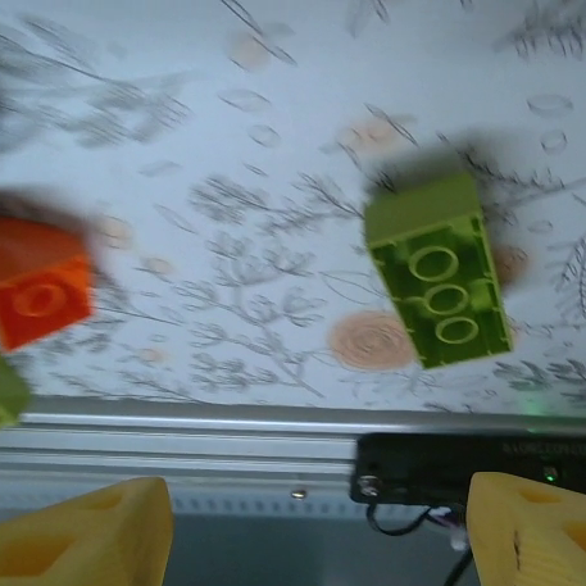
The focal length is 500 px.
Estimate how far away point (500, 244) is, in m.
0.164
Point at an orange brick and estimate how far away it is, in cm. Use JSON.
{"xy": [28, 289], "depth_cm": 15.6}
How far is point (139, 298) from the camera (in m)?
0.187
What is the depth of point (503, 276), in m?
0.175
